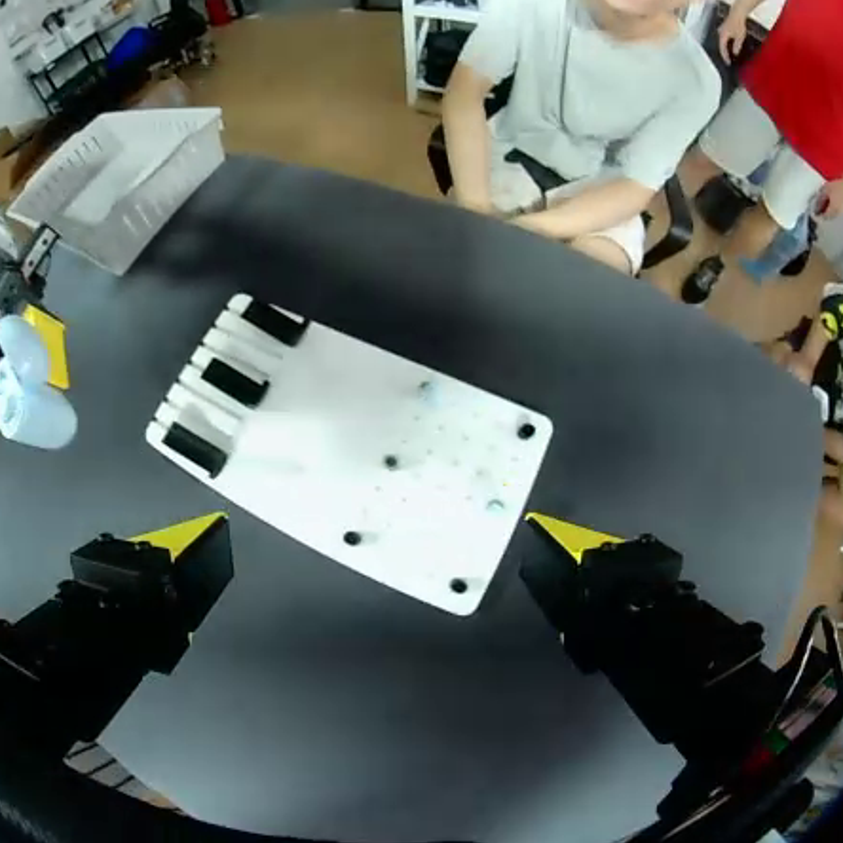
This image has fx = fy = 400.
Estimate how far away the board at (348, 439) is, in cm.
30.4
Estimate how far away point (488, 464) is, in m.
0.280
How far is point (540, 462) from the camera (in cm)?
27.8
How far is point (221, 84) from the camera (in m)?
1.966
